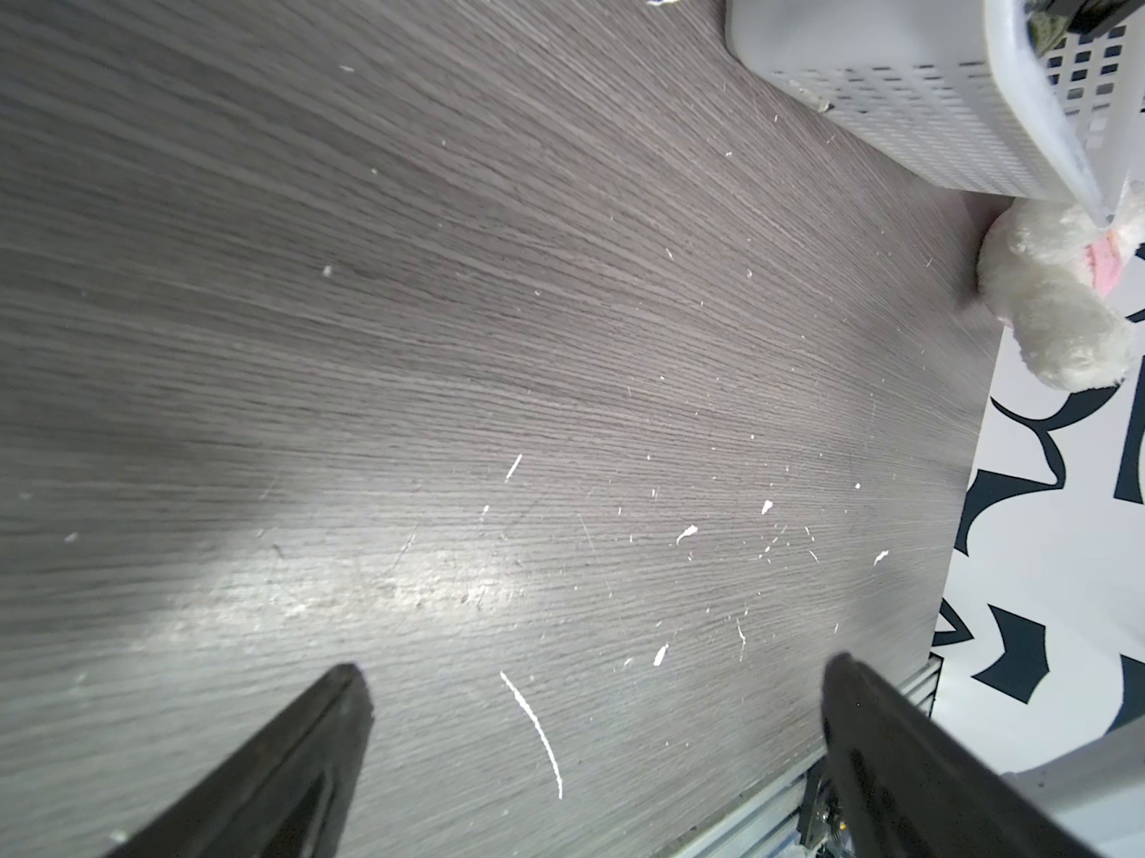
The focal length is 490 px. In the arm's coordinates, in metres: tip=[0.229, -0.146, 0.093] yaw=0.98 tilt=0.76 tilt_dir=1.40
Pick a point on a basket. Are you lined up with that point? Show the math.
Basket: at (926, 74)
Spot straight below the gripper: (420, 555)
Gap right in the picture ≈ 0.165 m
Gap up in the picture ≈ 0.151 m
Picture right, in the arm's axes = (cos(yaw), sin(yaw)) = (cos(0.98), sin(0.98)) = (0.557, 0.830)
Picture up, in the arm's axes = (-sin(yaw), cos(yaw)) = (-0.830, 0.557)
Move = gap right * picture right + gap up * picture up = 0.165 * (0.557, 0.830) + 0.151 * (-0.830, 0.557) = (-0.033, 0.221) m
New position = tip + move = (0.229, -0.146) + (-0.033, 0.221) = (0.196, 0.075) m
Distance to move = sqrt((-0.033)^2 + 0.221^2) = 0.223 m
Lined up (within 0.02 m)? 0.223 >= 0.02, so no
